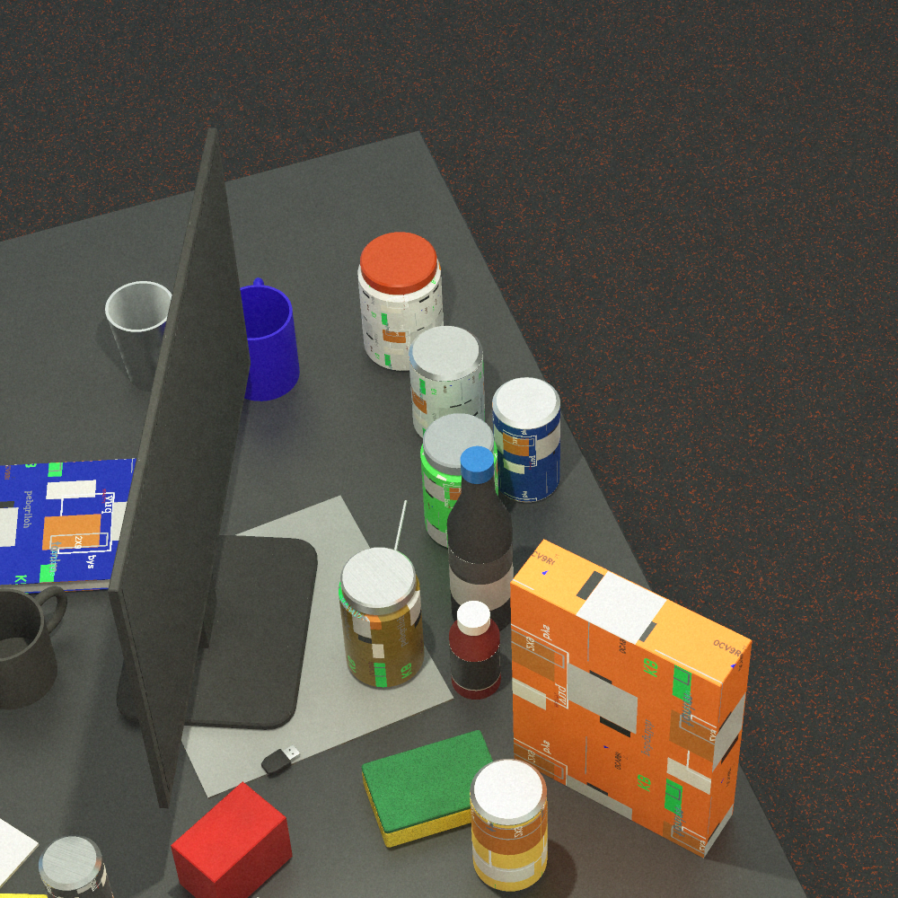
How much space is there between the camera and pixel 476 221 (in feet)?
13.097

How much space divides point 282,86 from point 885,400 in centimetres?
122.1

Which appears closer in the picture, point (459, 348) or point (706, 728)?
point (706, 728)

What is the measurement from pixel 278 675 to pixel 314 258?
1.829ft

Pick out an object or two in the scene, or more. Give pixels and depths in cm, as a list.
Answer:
- cup (139, 328): 251.9 cm
- can (445, 375): 237.7 cm

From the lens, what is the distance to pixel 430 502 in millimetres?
2335

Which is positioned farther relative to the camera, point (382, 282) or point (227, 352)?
point (382, 282)

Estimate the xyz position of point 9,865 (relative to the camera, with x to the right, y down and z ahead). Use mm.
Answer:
(-394, 373, 2164)

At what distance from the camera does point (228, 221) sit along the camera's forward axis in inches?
88.21

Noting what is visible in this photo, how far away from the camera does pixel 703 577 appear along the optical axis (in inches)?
138.31

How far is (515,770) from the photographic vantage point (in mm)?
2071

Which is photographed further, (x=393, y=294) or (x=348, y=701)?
(x=393, y=294)

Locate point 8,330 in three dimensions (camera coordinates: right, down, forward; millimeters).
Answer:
(-471, -126, 2584)

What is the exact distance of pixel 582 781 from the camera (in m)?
2.179

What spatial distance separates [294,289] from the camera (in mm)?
2609

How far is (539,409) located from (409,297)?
20.4 centimetres

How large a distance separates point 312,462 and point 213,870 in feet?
1.693

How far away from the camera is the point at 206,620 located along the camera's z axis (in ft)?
7.467
